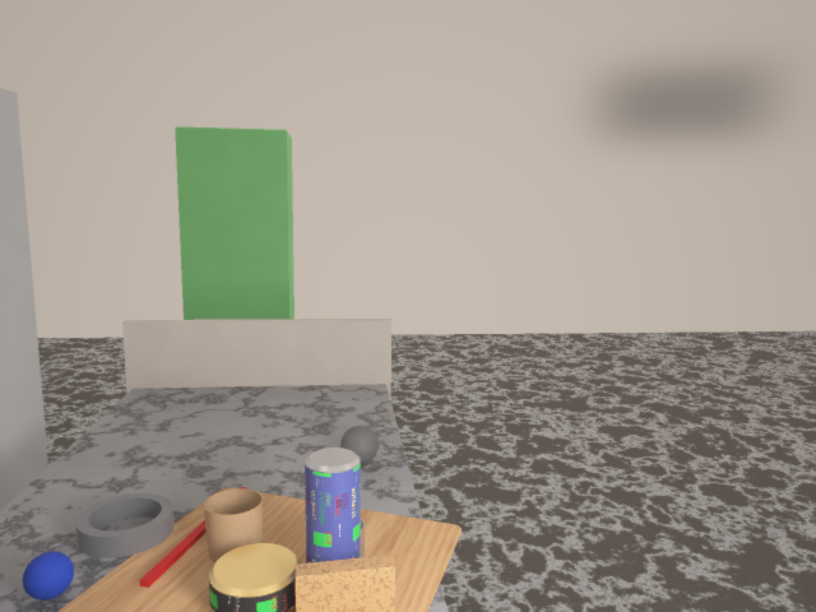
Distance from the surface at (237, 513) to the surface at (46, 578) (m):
0.191
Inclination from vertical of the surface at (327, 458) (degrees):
90
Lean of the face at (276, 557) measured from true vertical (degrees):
90
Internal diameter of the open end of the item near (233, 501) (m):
0.058
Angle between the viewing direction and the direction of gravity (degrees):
81
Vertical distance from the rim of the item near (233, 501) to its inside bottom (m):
0.049
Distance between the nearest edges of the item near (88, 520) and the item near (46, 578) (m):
0.046
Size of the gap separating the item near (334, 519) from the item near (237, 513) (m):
0.070
